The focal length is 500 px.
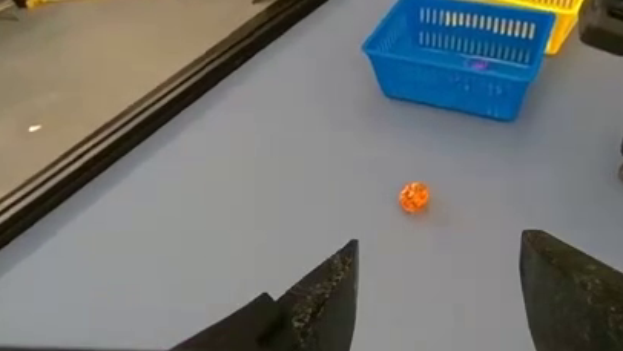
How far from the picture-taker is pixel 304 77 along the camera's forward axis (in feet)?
1.69

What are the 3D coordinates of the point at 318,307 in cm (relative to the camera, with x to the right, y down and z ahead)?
(0.1, 1.8, 7.0)

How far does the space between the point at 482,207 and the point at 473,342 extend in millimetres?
108

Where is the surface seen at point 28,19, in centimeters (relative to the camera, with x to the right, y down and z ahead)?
(-141.2, -79.3, 270.1)

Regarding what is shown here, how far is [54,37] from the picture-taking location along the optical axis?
2521mm

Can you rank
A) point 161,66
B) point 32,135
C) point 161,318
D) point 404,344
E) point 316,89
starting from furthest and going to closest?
point 161,66 → point 32,135 → point 316,89 → point 161,318 → point 404,344

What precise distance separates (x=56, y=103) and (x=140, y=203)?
6.313 ft

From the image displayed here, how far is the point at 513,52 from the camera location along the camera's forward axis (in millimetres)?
464

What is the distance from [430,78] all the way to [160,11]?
2.38m

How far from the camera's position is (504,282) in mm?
316

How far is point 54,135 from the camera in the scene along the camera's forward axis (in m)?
1.96

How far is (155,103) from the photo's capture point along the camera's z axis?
501 mm

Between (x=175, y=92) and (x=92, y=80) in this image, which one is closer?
(x=175, y=92)

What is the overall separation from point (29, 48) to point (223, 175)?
2456 millimetres

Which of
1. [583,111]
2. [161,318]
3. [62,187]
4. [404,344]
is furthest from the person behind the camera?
[62,187]

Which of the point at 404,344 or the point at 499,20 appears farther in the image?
the point at 499,20

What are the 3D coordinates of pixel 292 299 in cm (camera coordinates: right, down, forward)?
(-0.2, 1.8, 7.3)

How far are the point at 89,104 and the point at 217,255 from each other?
6.227ft

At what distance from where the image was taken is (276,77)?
52.2 centimetres

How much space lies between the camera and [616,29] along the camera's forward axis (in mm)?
262

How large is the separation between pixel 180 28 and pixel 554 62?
2171mm

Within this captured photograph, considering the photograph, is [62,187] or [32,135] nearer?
[62,187]

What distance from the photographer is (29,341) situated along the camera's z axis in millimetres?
358
